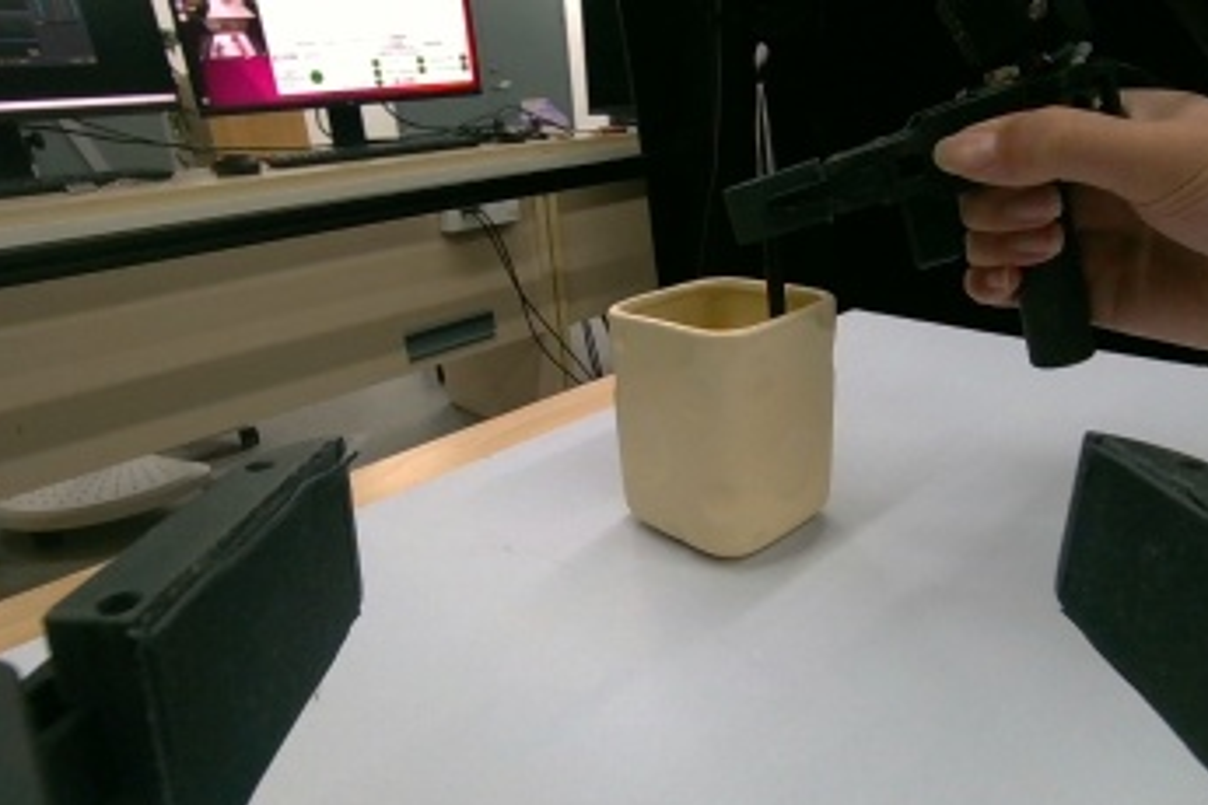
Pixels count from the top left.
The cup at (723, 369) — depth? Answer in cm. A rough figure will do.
That's 30 centimetres.
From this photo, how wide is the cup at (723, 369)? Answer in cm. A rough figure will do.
I'd put it at 10 centimetres.
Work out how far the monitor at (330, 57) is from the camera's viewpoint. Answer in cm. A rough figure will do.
Estimated at 158 centimetres.
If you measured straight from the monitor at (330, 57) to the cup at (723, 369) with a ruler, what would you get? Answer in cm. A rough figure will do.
Estimated: 161 centimetres.
